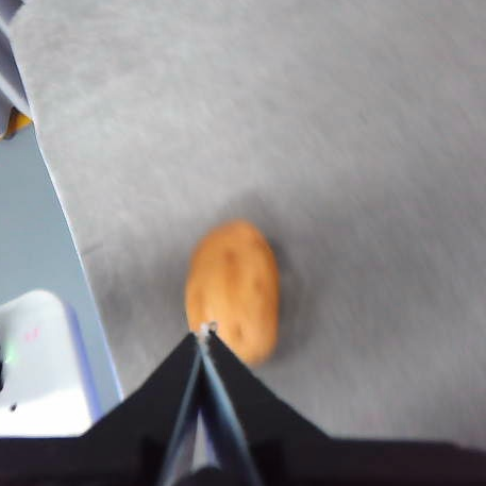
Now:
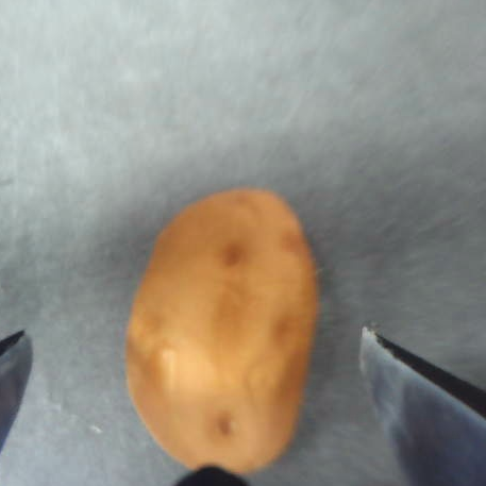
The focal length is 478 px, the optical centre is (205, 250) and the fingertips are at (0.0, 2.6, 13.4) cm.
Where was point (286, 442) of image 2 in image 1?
[272, 341]
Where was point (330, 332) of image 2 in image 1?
[294, 292]
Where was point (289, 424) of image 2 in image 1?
[271, 331]
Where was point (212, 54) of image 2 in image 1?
[203, 150]
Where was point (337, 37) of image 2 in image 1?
[272, 127]
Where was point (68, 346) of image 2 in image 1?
[152, 328]
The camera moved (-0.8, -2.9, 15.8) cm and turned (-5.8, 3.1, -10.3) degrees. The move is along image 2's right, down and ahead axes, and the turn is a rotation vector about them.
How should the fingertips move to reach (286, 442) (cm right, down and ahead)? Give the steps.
Match in image 1: (272, 341)
Lens distortion: small
Corrected for the turn = (272, 341) rotated by (5.8, -3.1, 10.3) degrees = (232, 299)
Shift in y = 299 - 442 = -143 px
Pixels from centre = 299 - 250 = 49 px
Depth = (focal length × move down - pixels from centre × move ahead) / shift = (478 × (-2.9) - 49 × 15.8) / (-143) = (-1386.2 - 774.2) / (-143) = -2160.4 / (-143) = 15.1 cm
Right of the camera = (x - centre x) × depth / focal length = (286 - 205) × 15.1 / 478 = 2.6 cm
Down from the camera = (y - centre y) × depth / focal length = (442 - 250) × 15.1 / 478 = 6.1 cm
Offset = (right, down, depth) - fingertips = (2.6, 6.1, 15.1) - (0.0, 2.6, 13.4) = (2.6, 3.5, 1.7) cm
Between the fingers? no
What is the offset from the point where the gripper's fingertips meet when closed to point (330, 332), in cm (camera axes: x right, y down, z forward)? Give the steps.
Match in image 1: (294, 292)
Lens distortion: small
Corrected for the turn = (294, 292) rotated by (5.8, -3.1, 10.3) degrees = (263, 256)
Shift in y = 256 - 332 = -76 px
Pixels from centre = 256 - 250 = 6 px
Depth = (focal length × move down - pixels from centre × move ahead) / shift = (478 × (-2.9) - 6 × 15.8) / (-76) = (-1386.2 - 94.8) / (-76) = -1481 / (-76) = 19.5 cm
Right of the camera = (x - centre x) × depth / focal length = (330 - 205) × 19.5 / 478 = 5.1 cm
Down from the camera = (y - centre y) × depth / focal length = (332 - 250) × 19.5 / 478 = 3.3 cm
Offset = (right, down, depth) - fingertips = (5.1, 3.3, 19.5) - (0.0, 2.6, 13.4) = (5.1, 0.7, 6.1) cm
Between the fingers? no
